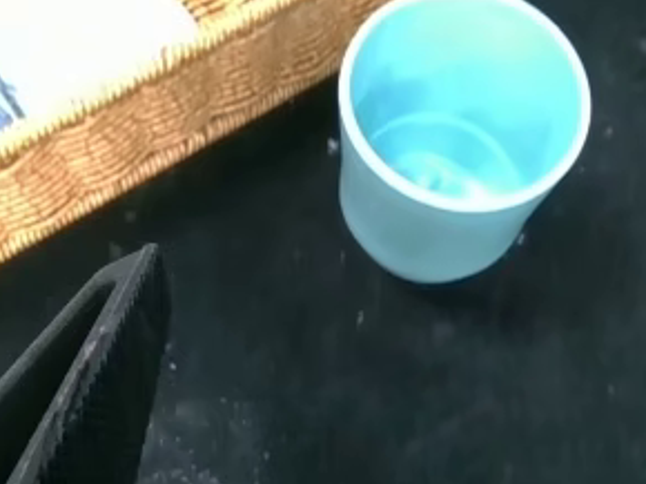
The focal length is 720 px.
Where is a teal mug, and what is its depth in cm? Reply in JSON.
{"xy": [466, 108], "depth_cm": 28.3}
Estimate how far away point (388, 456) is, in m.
0.276
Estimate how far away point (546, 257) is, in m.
0.308
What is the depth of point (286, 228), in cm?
30.2
